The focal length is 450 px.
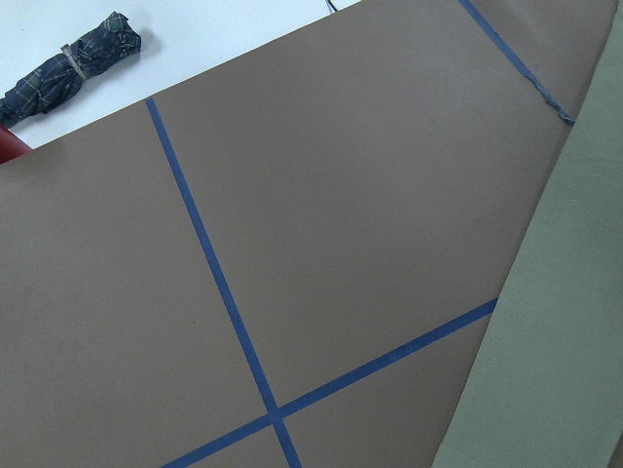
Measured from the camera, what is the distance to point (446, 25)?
1.784ft

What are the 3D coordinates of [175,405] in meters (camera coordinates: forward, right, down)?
(0.422, -0.127, 0.157)

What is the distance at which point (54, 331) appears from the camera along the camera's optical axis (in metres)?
0.461

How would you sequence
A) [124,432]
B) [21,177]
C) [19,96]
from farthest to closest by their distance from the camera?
[19,96] > [21,177] > [124,432]

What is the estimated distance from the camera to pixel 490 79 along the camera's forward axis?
0.510 metres

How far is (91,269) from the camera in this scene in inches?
18.94

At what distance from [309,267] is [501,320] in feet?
0.615

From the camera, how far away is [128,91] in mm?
683

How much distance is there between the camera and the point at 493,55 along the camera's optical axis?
521 mm

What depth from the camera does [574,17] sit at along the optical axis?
0.528 meters

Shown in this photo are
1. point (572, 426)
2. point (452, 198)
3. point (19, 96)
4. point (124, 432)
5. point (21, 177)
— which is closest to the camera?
point (572, 426)

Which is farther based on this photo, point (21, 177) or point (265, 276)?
point (21, 177)

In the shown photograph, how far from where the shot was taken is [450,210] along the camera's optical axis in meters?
0.461

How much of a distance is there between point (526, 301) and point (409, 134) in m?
0.210

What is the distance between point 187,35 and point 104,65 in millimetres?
135

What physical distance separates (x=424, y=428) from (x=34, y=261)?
0.435 metres

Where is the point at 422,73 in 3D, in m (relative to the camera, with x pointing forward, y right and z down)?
(0.523, 0.128, -0.188)

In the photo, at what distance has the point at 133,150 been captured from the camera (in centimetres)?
52.9

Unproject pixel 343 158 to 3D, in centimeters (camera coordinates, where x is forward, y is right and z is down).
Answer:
(49.5, 3.4, -8.5)

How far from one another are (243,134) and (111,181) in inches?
6.33

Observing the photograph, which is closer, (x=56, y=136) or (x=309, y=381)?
(x=309, y=381)

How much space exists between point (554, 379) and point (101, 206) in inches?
19.21

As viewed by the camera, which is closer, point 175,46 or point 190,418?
point 190,418
